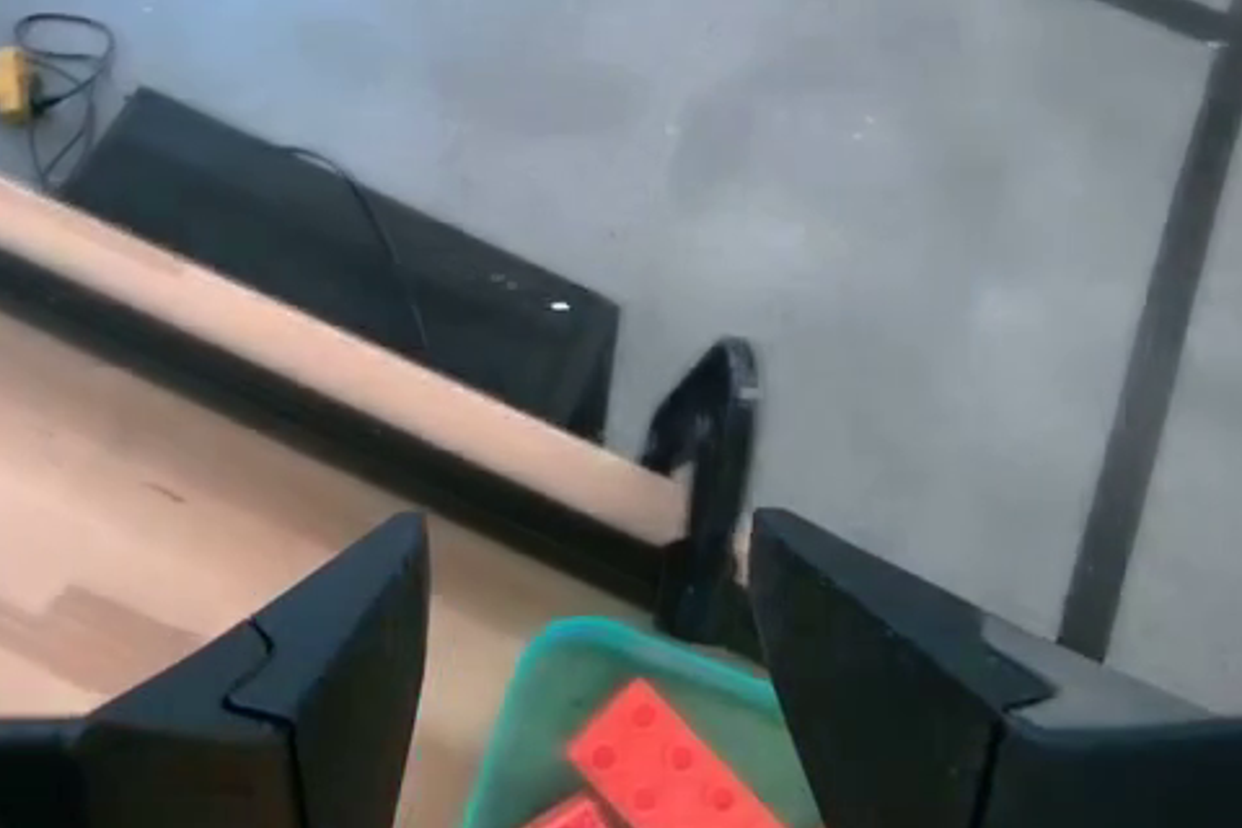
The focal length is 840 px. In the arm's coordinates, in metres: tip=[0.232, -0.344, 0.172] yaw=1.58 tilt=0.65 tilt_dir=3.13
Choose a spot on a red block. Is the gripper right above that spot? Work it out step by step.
Red block: pixel (702, 821)
Going straight down, the gripper lands at: (544, 609)
Error right in the image ~ 0.044 m
Error up in the image ~ -0.061 m
Image right, in the arm's axes = (cos(yaw), sin(yaw)) = (cos(1.58), sin(1.58)) = (-0.009, 1.000)
Image up, in the arm's axes = (-sin(yaw), cos(yaw)) = (-1.000, -0.009)
Move = error right * image right + error up * image up = 0.044 * (-0.009, 1.000) + (-0.061) * (-1.000, -0.009) = (0.061, 0.045) m
Target = tip + move = (0.232, -0.344) + (0.061, 0.045) = (0.293, -0.299) m
Length of the move = sqrt(0.061**2 + 0.045**2) = 0.076 m
Lined up (within 0.02 m)? 0.076 >= 0.02, so no
